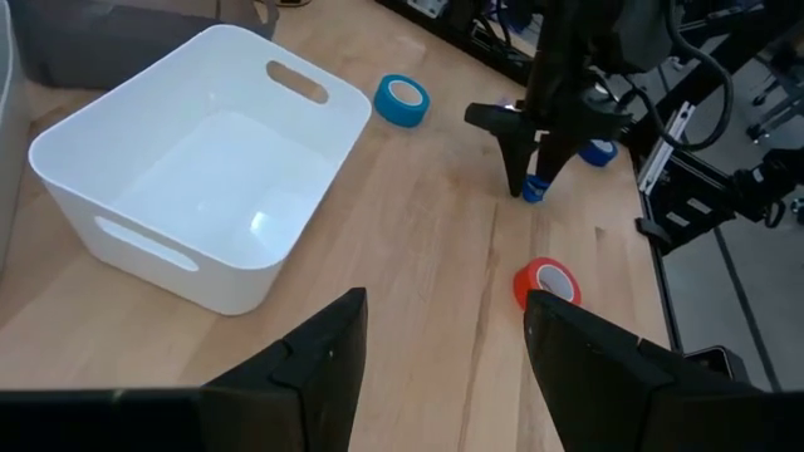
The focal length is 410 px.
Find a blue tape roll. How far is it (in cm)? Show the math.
Location: (403, 113)
Endpoints: (377, 90), (425, 111)
Apparent span = √((425 − 377)² + (111 − 90)²) = 52 px
Actual span ≈ 5.9 cm
Distance from the camera = focal length × actual span / apparent span = 410 × 5.9 / 52 = 46.5 cm
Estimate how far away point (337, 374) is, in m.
0.08
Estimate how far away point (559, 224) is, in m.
0.48
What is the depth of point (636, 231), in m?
0.55
